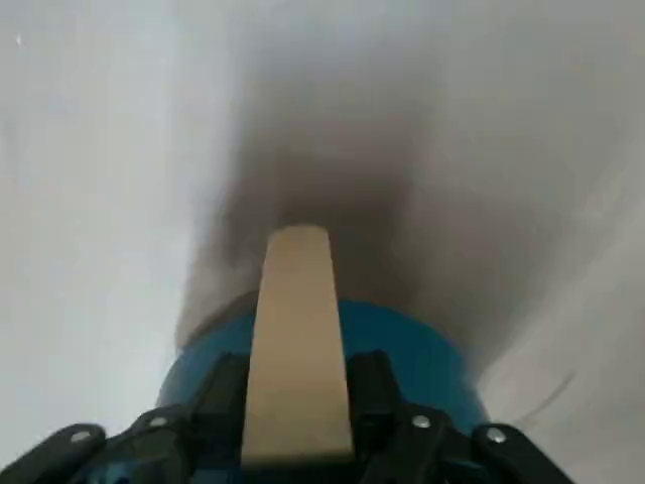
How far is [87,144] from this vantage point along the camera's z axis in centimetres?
19.8

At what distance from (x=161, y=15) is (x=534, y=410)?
0.397 meters

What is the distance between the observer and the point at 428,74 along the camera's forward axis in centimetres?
19.0

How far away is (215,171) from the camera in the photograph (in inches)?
8.27

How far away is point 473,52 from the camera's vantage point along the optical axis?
0.611ft

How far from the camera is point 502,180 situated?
8.78 inches

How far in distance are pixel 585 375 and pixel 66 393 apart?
41.4cm

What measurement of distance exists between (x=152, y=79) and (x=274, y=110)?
0.059 m

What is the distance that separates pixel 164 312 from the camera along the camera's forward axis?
0.258 m

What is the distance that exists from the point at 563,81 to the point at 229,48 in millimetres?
166

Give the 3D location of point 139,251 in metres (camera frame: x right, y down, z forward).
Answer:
(-0.112, 0.003, 0.233)

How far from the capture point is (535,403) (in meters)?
0.338

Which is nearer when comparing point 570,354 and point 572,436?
point 570,354

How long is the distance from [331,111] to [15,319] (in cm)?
24.3

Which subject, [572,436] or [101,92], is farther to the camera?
[572,436]

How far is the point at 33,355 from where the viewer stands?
0.272m

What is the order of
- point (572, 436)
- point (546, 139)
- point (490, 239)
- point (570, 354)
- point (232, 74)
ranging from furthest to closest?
1. point (572, 436)
2. point (570, 354)
3. point (490, 239)
4. point (546, 139)
5. point (232, 74)

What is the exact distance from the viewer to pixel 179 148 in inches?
7.96

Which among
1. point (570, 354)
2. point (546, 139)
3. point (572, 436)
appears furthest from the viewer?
point (572, 436)

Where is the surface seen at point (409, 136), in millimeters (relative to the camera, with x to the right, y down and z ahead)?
(45, -58, 206)

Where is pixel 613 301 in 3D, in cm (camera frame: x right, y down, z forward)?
(20.8, 4.0, 27.9)

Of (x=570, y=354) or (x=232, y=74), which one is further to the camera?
(x=570, y=354)

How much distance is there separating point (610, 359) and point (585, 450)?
0.134m
